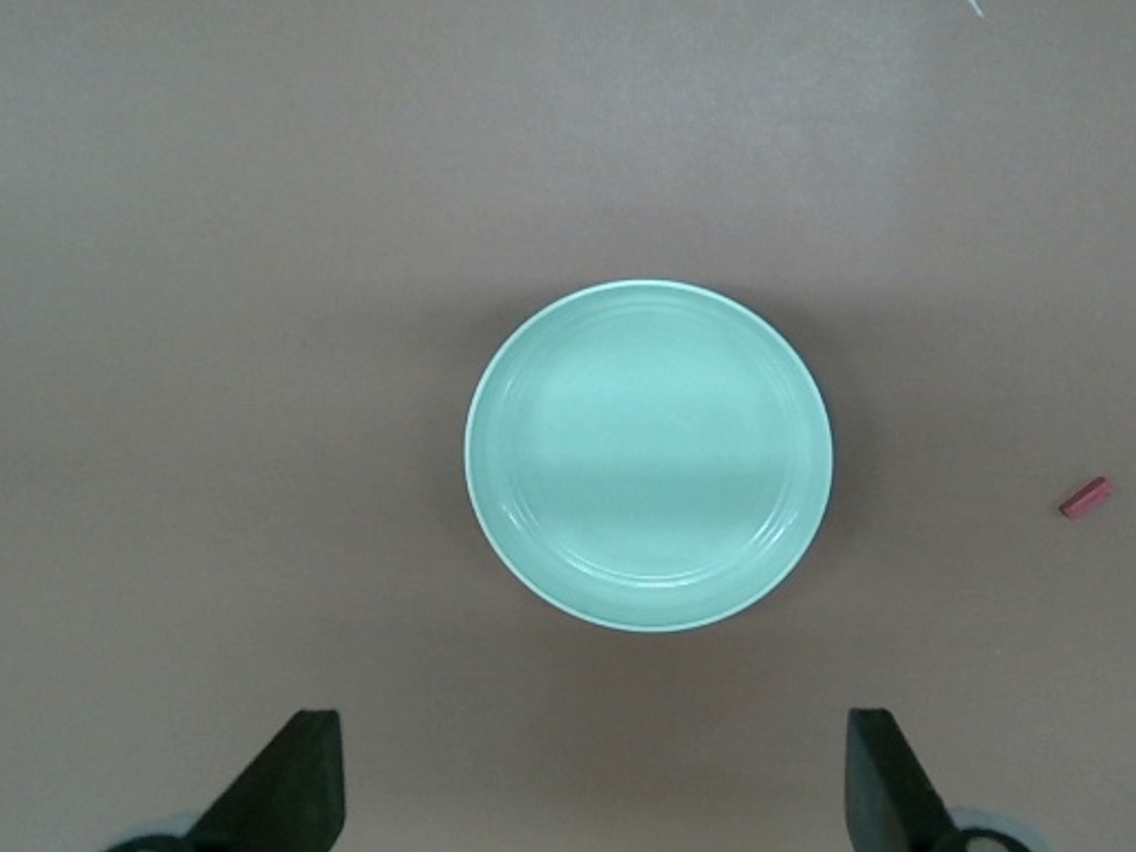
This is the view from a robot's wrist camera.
I'm curious how wide the green plate @ x=647, y=455 is.
A. 650 millimetres B. 107 millimetres C. 357 millimetres D. 196 millimetres
D.
